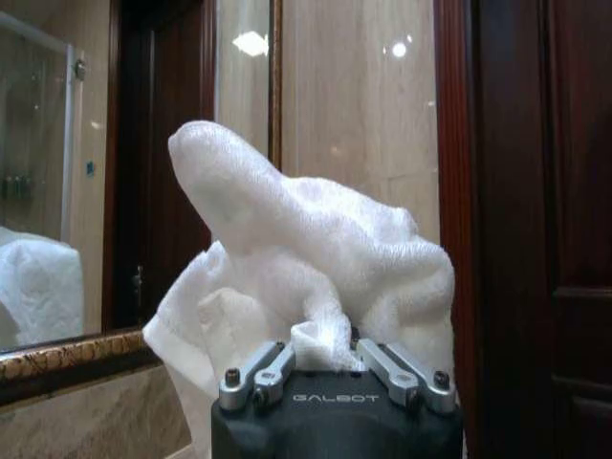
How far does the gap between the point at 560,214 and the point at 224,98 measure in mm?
972

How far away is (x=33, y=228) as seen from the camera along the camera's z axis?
173.0cm

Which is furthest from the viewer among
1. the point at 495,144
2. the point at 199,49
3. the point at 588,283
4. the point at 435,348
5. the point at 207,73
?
the point at 199,49

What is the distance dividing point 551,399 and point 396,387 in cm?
69.3

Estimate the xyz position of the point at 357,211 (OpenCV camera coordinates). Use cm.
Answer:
(3.7, -1.2, 24.8)

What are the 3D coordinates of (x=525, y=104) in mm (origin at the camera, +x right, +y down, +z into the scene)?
(465, -207, 676)

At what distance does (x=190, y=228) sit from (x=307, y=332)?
3.833 feet

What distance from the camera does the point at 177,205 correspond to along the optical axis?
4.348 feet

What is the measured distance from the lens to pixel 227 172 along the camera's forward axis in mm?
207

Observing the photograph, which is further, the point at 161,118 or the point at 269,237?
the point at 161,118

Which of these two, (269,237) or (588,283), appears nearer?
(269,237)

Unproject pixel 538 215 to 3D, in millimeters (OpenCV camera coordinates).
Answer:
(478, -26, 654)

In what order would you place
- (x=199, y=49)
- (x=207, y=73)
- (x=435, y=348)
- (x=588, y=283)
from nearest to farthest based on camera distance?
(x=435, y=348) → (x=588, y=283) → (x=207, y=73) → (x=199, y=49)

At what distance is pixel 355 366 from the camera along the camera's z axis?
0.176 meters

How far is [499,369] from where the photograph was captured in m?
0.677

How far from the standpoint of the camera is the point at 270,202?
0.213 m

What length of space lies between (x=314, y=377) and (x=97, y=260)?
5.288 ft

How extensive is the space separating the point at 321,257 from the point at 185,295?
0.125 m

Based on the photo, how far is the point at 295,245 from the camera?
217mm

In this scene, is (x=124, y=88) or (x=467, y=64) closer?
(x=467, y=64)

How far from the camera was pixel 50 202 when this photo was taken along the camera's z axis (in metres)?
1.729

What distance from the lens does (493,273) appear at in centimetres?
69.2

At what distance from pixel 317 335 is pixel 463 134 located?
0.577m
